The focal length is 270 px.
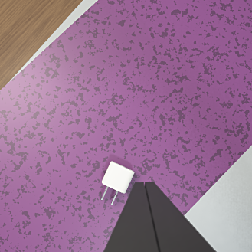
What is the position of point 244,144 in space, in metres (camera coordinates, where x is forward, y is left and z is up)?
(0.336, -0.148, -0.023)

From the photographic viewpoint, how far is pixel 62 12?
109.3 cm

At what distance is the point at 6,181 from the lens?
1.034 feet

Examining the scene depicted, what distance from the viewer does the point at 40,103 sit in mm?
325

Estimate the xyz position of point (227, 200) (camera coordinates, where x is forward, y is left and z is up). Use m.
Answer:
(0.330, -0.124, -0.091)

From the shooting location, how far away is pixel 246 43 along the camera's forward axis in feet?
1.140

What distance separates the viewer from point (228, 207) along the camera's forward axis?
32.9cm

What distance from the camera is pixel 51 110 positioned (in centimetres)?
32.6

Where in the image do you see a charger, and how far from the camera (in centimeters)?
[117, 178], 30.3 centimeters

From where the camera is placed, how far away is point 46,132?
323 mm

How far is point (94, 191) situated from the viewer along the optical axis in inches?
12.62
